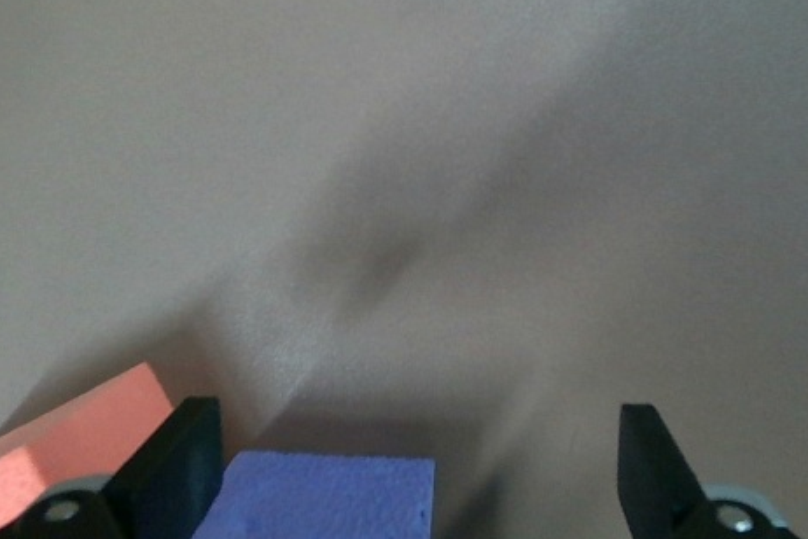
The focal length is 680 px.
Image-frame vertical shift to point the fingers at the block @ (296, 524): Down.
gripper lateral delta to the block @ (296, 524): Left 3.1 centimetres.
